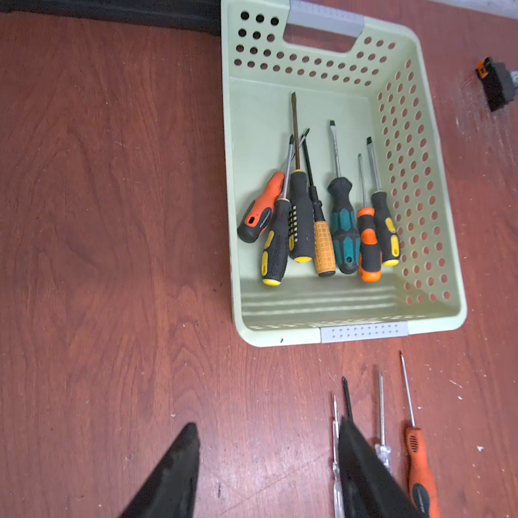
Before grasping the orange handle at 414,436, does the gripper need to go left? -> No.
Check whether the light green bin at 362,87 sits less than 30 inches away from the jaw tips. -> Yes.
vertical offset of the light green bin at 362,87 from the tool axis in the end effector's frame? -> In the gripper's frame, the vertical correction needed to align with the light green bin at 362,87 is 10.8 centimeters up.
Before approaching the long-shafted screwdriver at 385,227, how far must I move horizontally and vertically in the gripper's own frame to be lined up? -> You'd move 12.9 centimeters to the right and 2.8 centimeters down.
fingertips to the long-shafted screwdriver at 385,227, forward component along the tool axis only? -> Close to 25.0 centimeters.
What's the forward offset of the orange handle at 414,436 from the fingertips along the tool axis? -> It's 12.9 centimeters.
